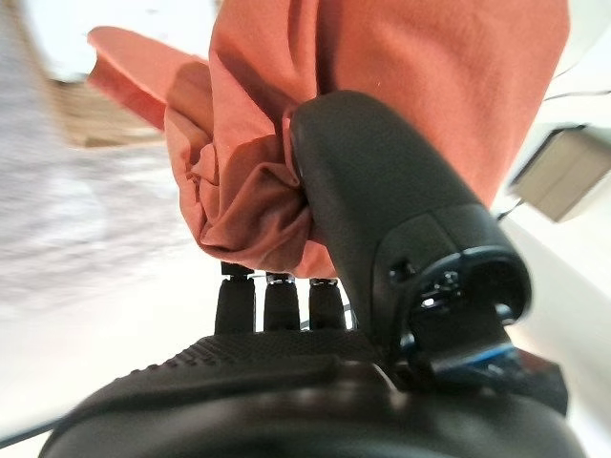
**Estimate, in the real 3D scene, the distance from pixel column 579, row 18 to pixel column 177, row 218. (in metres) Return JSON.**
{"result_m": 1.075}

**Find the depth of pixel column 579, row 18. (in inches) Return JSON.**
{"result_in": 18.5}

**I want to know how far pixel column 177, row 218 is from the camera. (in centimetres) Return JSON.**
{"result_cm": 99.8}

